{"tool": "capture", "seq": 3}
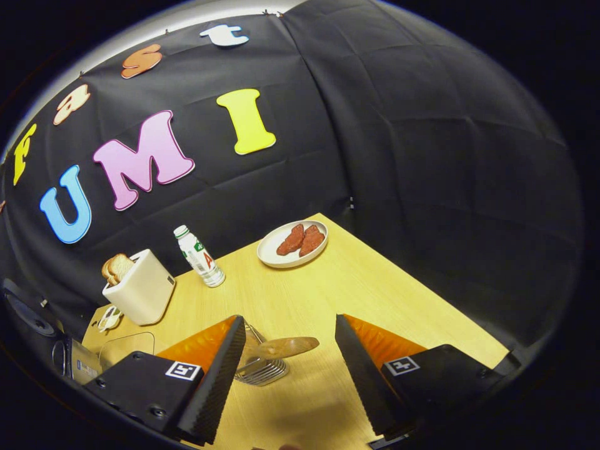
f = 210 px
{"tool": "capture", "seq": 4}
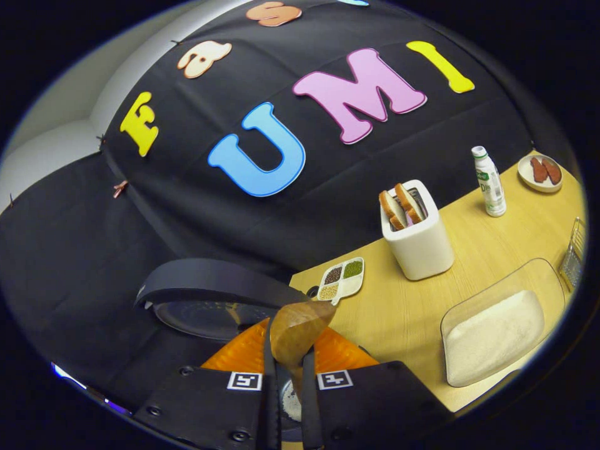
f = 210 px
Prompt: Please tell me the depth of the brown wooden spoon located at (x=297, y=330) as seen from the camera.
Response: Around 8.0 centimetres.

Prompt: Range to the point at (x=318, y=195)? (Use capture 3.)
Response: Around 91.3 centimetres.

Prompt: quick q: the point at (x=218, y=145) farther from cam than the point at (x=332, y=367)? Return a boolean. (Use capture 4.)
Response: True

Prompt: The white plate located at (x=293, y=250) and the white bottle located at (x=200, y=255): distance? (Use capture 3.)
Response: Around 25.0 centimetres.

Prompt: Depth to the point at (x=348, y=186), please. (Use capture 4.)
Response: Around 65.4 centimetres.

